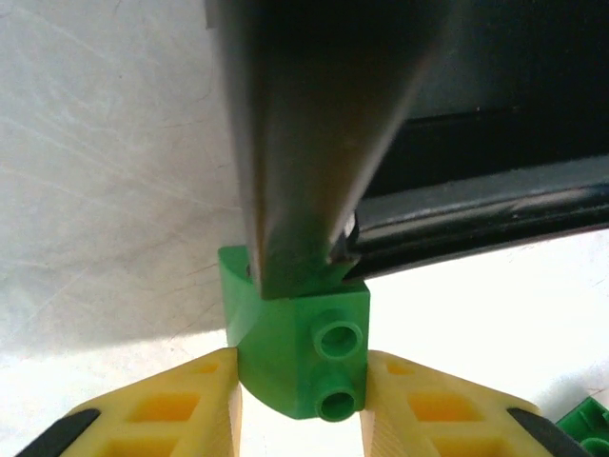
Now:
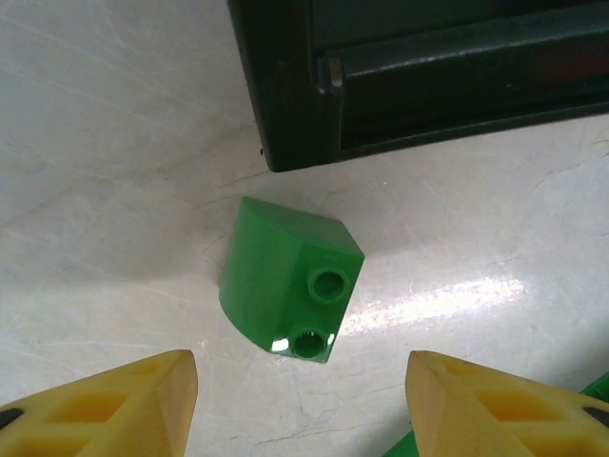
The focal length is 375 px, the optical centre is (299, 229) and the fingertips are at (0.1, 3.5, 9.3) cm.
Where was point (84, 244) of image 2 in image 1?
[23, 340]
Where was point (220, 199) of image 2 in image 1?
[189, 286]
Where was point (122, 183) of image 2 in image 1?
[71, 273]
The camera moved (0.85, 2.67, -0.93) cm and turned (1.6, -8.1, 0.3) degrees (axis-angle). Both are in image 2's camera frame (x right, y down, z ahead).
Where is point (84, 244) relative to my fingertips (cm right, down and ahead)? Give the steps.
Match in image 1: (23, 340)
Lens distortion: small
Corrected for the turn = (23, 340) rotated by (-1.6, 8.1, -0.3) degrees = (96, 343)
Disparity in y = 343 − 244 = 99 px
Pixels from centre = 343 − 229 = 114 px
Depth = (focal length × move down − pixels from centre × move ahead) ÷ disparity = (375 × 2.67 − 114 × (-0.93)) ÷ 99 = (1001.25 − (-106.02)) ÷ 99 = 1107.27 ÷ 99 = 11.2 cm
Right of the camera = (x − centre x) × depth ÷ focal length = (84 − 299) × 11.2 ÷ 375 = -6.4 cm
Down from the camera = (y − centre y) × depth ÷ focal length = (244 − 229) × 11.2 ÷ 375 = 0.4 cm
Offset = (right, down, depth) − fingertips = (-6.4, 0.4, 11.2) − (0.1, 3.5, 9.3) = (-6.5, -3.1, 1.9) cm
Would closing now pinch that exact spot? no
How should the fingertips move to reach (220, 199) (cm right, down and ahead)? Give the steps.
Match in image 1: (189, 286)
Lens distortion: small
Corrected for the turn = (189, 286) rotated by (-1.6, 8.1, -0.3) degrees = (245, 295)
Disparity in y = 295 − 199 = 96 px
Pixels from centre = 295 − 229 = 66 px
Depth = (focal length × move down − pixels from centre × move ahead) ÷ disparity = (375 × 2.67 − 66 × (-0.93)) ÷ 96 = (1001.25 − (-61.38)) ÷ 96 = 1062.63 ÷ 96 = 11.1 cm
Right of the camera = (x − centre x) × depth ÷ focal length = (220 − 299) × 11.1 ÷ 375 = -2.3 cm
Down from the camera = (y − centre y) × depth ÷ focal length = (199 − 229) × 11.1 ÷ 375 = -0.9 cm
Offset = (right, down, depth) − fingertips = (-2.3, -0.9, 11.1) − (0.1, 3.5, 9.3) = (-2.4, -4.4, 1.8) cm
Would closing now pinch that exact spot? no
